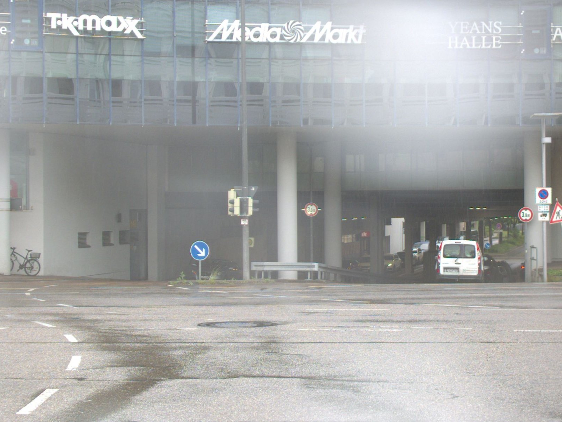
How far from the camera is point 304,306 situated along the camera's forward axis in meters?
22.5

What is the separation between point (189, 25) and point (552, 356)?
33.1 metres

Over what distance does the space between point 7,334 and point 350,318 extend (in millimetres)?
5368

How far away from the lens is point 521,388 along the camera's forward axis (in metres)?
10.7

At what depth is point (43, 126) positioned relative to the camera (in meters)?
44.8

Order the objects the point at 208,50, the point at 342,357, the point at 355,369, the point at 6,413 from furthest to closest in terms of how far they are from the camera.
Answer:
the point at 208,50 → the point at 342,357 → the point at 355,369 → the point at 6,413

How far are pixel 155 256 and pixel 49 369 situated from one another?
46019 mm

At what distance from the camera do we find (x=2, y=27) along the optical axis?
42.0 meters

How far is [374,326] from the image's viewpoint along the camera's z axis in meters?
17.8

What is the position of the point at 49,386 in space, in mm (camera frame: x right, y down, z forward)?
(-2143, 1612, 11155)

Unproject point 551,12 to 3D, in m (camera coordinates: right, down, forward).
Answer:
(10.39, -7.57, 46.22)

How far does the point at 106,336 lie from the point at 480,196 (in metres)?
50.9

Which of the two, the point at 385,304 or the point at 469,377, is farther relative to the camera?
the point at 385,304

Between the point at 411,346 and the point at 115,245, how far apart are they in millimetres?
40020

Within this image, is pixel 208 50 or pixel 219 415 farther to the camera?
pixel 208 50

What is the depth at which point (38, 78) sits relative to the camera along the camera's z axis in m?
42.8

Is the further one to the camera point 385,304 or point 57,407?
point 385,304

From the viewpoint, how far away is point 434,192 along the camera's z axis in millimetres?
65298

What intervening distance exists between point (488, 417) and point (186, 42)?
36656 millimetres

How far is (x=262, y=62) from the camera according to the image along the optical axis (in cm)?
4512

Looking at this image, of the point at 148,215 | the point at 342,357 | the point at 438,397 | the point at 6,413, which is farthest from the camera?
the point at 148,215

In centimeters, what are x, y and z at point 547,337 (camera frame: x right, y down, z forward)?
(348, 163, 1574)

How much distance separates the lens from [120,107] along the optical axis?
144 ft
